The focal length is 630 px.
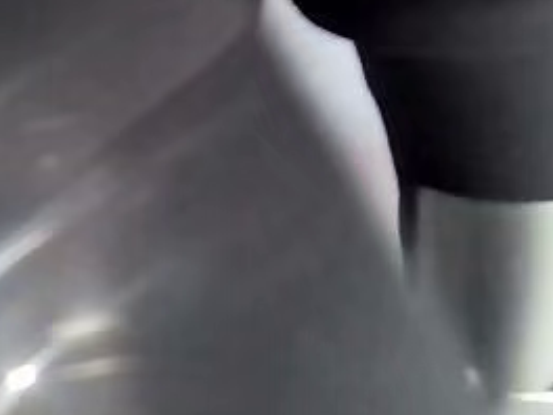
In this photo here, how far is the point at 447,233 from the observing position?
114mm

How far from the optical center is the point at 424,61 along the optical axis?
0.281 ft

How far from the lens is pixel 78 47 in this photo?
0.619ft

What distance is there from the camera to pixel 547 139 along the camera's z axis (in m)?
0.10

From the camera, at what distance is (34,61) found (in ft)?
0.59

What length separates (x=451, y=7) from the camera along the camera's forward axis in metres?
0.08

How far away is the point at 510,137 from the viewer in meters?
0.09
